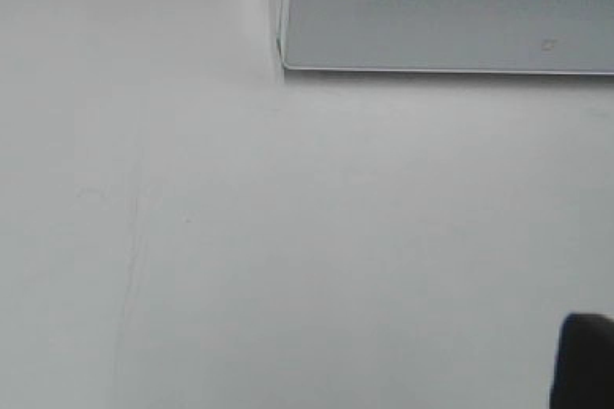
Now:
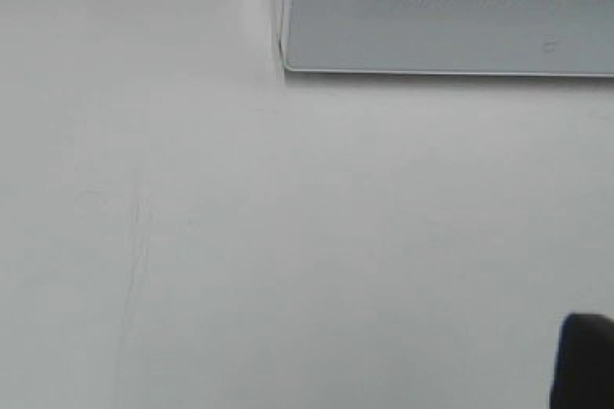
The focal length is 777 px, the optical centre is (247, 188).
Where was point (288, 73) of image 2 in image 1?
[286, 71]
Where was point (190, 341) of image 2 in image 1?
[188, 341]
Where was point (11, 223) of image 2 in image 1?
[10, 222]
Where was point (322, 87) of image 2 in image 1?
[321, 86]
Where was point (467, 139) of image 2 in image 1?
[466, 138]
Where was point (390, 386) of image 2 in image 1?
[389, 385]
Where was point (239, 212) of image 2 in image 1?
[237, 211]
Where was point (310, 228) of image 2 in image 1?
[308, 227]
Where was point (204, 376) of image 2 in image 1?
[202, 375]
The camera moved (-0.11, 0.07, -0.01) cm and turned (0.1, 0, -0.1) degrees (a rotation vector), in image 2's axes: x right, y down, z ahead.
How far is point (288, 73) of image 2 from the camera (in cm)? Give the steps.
Match in image 1: (286, 71)
Lens distortion: small
With the camera's turn undone = (286, 71) rotated by (-0.1, 0, 0.1) degrees = (286, 72)
Shift in x = 286 - 288 = -2 px, too small to triangulate
Depth ≈ 55.1 cm
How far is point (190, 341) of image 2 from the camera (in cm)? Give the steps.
Match in image 1: (188, 341)
Lens distortion: small
With the camera's turn undone = (188, 341) rotated by (-0.1, 0, 0.1) degrees = (188, 342)
Shift in x = 188 - 190 = -2 px, too small to triangulate
Depth ≈ 40.9 cm
